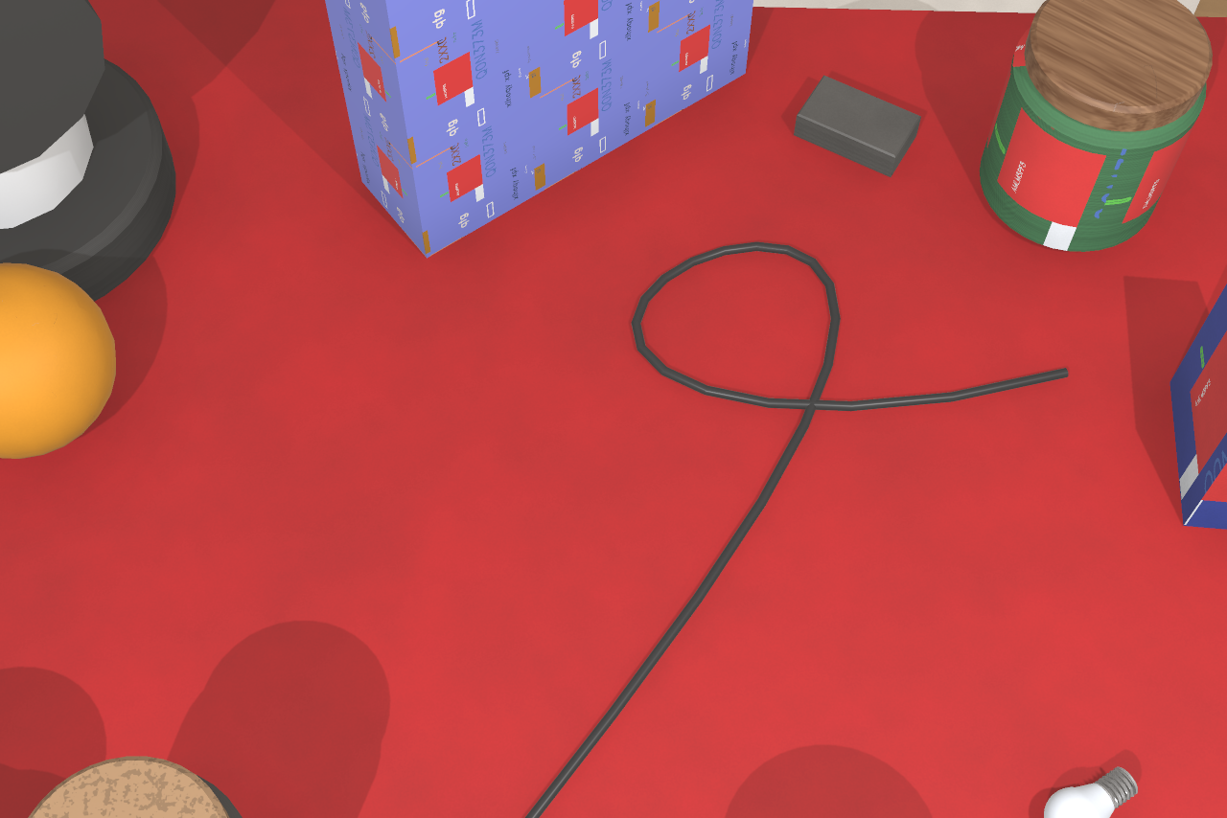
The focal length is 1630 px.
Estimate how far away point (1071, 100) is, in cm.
65.4
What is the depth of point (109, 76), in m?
0.733
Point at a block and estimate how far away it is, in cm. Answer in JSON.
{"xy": [857, 125], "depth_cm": 74.6}
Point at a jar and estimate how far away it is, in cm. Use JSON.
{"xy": [1094, 119], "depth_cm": 65.5}
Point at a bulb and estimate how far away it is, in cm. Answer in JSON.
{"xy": [1093, 797], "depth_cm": 58.4}
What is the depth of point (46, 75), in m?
0.615
